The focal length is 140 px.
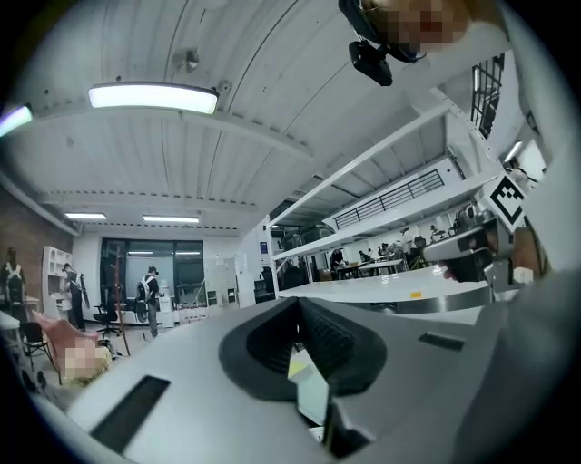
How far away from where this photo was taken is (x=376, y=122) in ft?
3.901

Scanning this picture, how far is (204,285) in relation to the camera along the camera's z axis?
3.587 meters

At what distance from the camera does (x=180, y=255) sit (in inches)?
140.78

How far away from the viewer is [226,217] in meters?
3.717

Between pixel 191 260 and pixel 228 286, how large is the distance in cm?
151.7

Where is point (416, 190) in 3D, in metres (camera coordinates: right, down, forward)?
(5.409, -1.802, 4.728)

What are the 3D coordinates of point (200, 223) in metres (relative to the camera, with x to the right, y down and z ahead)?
(-2.817, -0.244, 3.672)

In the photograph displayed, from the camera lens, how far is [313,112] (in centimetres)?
131.6

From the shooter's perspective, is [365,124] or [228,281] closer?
[365,124]

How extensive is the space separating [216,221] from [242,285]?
2082 millimetres

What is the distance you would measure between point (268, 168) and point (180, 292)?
4253mm

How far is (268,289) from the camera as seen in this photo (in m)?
4.201

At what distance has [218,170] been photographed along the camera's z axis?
195.5 cm

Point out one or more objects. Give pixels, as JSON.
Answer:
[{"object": "pan", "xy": [313, 399]}]

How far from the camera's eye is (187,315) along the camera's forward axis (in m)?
2.865

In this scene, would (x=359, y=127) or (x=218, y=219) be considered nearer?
(x=359, y=127)

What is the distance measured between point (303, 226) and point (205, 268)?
3.262 metres

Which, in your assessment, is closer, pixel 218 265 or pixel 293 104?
pixel 293 104
